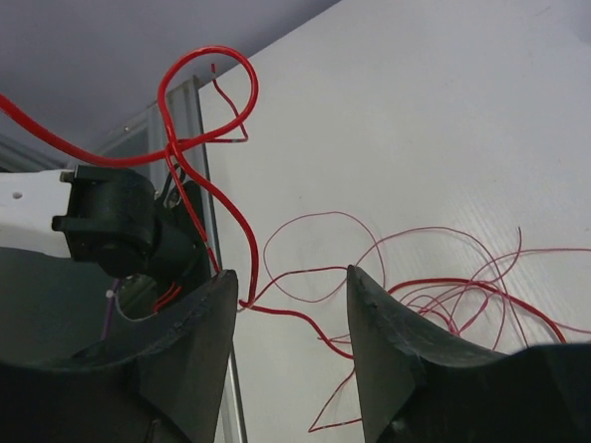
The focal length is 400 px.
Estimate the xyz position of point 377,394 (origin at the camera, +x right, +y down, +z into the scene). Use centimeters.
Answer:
(1.8, 3.9, 8.7)

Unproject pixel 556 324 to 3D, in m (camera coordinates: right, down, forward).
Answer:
(0.183, 0.072, 0.268)

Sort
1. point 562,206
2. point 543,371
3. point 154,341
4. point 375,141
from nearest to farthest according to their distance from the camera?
point 543,371, point 154,341, point 562,206, point 375,141

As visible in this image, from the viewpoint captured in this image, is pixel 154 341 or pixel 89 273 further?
pixel 89 273

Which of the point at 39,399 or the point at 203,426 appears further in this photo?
the point at 203,426

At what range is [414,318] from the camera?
3.62 inches

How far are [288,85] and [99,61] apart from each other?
28.1 cm

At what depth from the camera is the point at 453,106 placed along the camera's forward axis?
1.217ft

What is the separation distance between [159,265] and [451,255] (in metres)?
0.278

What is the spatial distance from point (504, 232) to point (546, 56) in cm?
17.4

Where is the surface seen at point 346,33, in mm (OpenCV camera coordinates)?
(62, -228, 476)

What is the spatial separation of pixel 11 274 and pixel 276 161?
47.0 cm

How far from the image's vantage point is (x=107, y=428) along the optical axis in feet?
0.187

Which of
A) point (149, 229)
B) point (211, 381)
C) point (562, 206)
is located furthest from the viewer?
point (149, 229)

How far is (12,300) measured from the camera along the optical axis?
58.1cm

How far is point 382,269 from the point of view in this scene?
1.124 ft

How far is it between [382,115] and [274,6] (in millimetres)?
253

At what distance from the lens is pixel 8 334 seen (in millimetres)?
553

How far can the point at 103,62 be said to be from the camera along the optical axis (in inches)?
21.95

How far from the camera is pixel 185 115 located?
1.803 ft

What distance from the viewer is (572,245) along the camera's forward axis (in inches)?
11.10

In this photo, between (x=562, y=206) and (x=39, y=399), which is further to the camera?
(x=562, y=206)

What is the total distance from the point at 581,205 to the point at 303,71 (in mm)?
332
